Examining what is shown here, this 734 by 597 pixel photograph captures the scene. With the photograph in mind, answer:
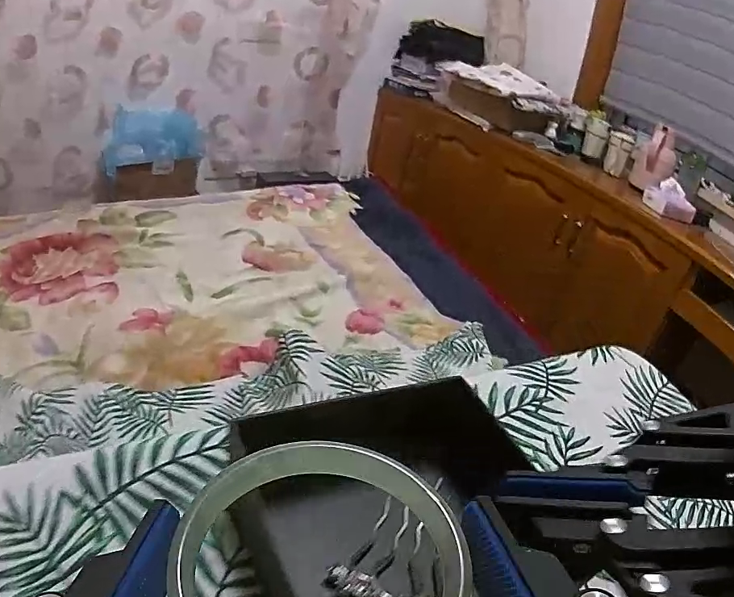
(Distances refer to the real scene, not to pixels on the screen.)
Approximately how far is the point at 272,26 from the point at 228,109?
0.389 meters

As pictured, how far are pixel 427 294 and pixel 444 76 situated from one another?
3.861ft

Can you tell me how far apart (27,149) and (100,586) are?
77.28 inches

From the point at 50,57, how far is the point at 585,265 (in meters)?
1.927

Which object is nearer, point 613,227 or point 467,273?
point 467,273

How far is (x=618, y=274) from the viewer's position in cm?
130.6

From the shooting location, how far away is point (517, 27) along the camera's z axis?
1.836 m

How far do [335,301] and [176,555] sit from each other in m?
0.849

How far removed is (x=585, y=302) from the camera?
1412 mm

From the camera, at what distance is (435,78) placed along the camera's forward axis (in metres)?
1.920

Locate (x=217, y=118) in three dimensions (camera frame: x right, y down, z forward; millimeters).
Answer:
(-580, -745, 1851)

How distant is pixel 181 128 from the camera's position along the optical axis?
1.748 meters

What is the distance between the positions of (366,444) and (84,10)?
6.132 ft

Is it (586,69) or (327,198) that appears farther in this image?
(586,69)

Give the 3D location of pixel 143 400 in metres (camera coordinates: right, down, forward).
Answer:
(-0.302, 0.132, 0.612)

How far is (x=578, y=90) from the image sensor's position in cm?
174.7

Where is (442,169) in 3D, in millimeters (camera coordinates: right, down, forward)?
(298, -511, 1892)

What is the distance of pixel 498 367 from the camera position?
33.08 inches

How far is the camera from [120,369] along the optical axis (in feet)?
2.171

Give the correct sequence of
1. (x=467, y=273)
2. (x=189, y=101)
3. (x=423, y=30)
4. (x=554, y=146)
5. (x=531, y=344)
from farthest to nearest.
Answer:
1. (x=423, y=30)
2. (x=189, y=101)
3. (x=554, y=146)
4. (x=467, y=273)
5. (x=531, y=344)

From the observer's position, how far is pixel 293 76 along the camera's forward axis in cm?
189.4

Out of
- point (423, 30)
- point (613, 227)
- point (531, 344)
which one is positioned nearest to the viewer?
point (531, 344)

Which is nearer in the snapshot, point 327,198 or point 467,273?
point 467,273
